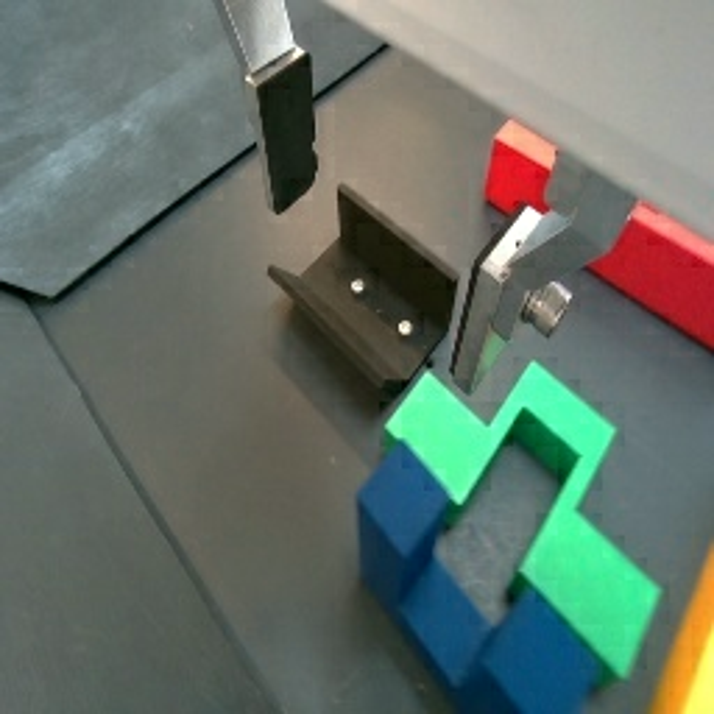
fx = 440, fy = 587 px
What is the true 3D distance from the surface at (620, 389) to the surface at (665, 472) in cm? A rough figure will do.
5 cm.

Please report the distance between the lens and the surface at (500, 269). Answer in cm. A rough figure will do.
11 cm.

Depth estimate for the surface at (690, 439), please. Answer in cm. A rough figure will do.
30 cm.

